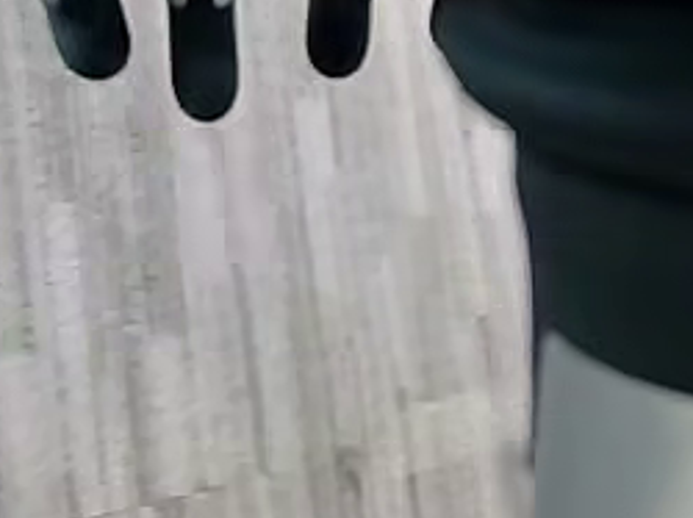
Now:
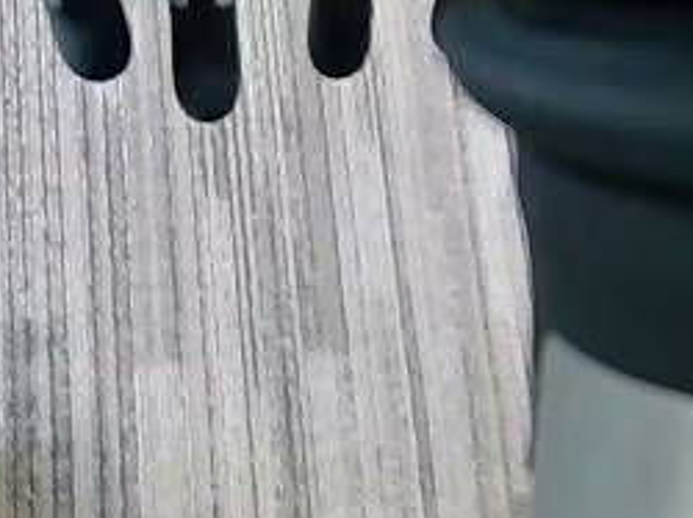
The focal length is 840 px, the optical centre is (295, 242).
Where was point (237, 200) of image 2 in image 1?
[81, 203]
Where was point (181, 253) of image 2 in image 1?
[31, 255]
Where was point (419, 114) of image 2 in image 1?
[255, 115]
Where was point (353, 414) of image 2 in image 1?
[193, 386]
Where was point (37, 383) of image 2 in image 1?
out of view
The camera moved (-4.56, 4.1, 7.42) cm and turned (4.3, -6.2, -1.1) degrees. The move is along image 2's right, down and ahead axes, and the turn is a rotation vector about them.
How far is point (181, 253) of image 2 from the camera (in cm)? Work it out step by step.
In image 1: (31, 255)
Lens distortion: small
Without the rotation = (31, 255) rotated by (-4.3, 6.2, 1.1) degrees = (126, 313)
Shift in y = 313 − 253 = 60 px
Pixels from centre = 313 − 242 = 71 px
Depth = (focal length × move down − pixels from centre × move ahead) ÷ shift = (840 × 4.1 − 71 × 7.42) ÷ 60 = (3444 − 526.82) ÷ 60 = 2917.18 ÷ 60 = 48.6 cm
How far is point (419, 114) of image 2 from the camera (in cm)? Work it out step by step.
In image 1: (255, 115)
Lens distortion: small
Without the rotation = (255, 115) rotated by (-4.3, 6.2, 1.1) degrees = (348, 179)
Shift in x = 348 − 419 = -71 px
Pixels from centre = 348 − 295 = 53 px
Depth = (focal length × move right − pixels from centre × move ahead) ÷ shift = (840 × (-4.56) − 53 × 7.42) ÷ (-71) = (-3830.4 − 393.26) ÷ (-71) = -4223.66 ÷ (-71) = 59.5 cm
